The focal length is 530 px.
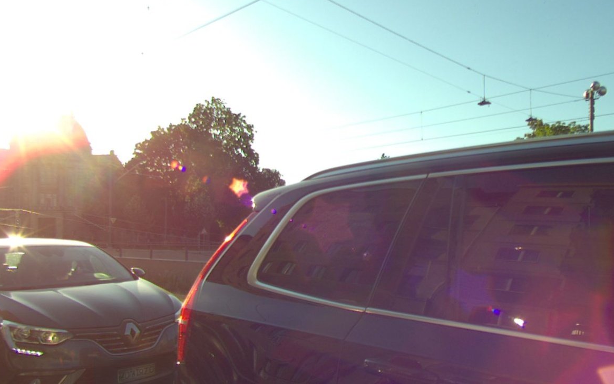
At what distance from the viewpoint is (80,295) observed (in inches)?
180

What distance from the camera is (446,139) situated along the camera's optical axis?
171cm

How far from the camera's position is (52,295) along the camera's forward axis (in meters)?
4.73

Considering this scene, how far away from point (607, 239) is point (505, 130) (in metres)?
0.43

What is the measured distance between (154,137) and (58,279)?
71044 mm

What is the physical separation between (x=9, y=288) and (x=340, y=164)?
4.14 meters

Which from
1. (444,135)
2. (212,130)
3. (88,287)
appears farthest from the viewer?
(212,130)

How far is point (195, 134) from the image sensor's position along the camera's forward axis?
73.3 meters

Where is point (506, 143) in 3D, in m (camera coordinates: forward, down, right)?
(1.62, -0.15, 0.62)

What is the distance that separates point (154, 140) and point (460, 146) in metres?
76.0

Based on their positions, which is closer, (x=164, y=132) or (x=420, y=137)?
(x=420, y=137)

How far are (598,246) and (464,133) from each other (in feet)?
1.67

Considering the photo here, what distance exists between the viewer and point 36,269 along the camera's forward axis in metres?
6.97

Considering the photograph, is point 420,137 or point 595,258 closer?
point 595,258

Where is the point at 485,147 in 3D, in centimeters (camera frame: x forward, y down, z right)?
(160, -13, 55)

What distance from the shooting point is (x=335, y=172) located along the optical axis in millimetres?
2057

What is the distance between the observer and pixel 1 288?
15.9 ft

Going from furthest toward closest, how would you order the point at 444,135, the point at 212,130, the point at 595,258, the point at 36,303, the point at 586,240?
the point at 212,130 > the point at 36,303 > the point at 444,135 > the point at 595,258 > the point at 586,240

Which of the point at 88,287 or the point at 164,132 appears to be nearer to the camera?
the point at 88,287

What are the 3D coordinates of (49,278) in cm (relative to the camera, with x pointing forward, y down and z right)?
(717, 114, -345)

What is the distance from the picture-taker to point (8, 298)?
14.9ft

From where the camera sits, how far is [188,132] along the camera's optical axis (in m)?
67.4

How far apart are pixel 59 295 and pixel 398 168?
13.3 feet
